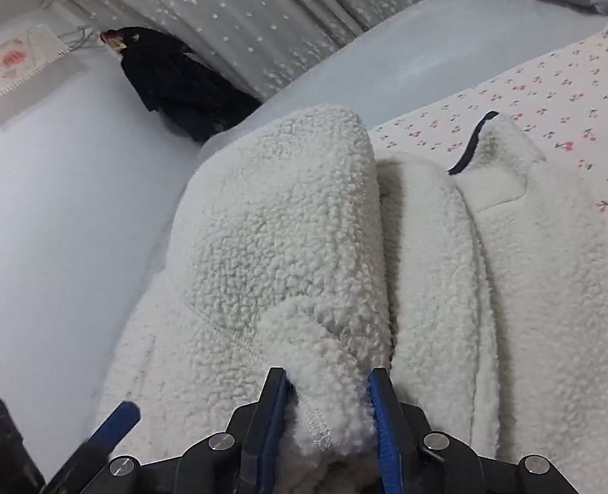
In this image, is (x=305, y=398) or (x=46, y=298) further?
(x=46, y=298)

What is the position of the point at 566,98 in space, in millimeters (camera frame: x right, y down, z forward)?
(249, -157, 233)

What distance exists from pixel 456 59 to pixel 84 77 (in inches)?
94.98

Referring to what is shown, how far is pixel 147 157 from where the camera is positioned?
1.992m

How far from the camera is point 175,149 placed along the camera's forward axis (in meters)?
2.198

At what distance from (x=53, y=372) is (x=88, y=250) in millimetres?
640

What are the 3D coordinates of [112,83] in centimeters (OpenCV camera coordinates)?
(-138.5, -122.0, 195.5)

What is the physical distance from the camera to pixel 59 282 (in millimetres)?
1295

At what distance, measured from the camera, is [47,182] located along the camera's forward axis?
1407mm

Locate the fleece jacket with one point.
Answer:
(306,258)

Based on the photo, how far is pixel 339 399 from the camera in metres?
0.093

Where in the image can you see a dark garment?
(180, 83)

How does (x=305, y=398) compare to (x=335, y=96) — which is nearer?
(x=305, y=398)

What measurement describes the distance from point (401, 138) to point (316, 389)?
1.196 ft

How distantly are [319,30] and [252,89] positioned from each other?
2.012 ft

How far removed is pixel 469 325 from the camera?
0.380 feet

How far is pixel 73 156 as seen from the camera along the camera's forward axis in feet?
5.185

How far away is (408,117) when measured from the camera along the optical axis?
417 mm

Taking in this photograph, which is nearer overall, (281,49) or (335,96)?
(335,96)

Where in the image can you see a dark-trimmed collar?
[473,140]
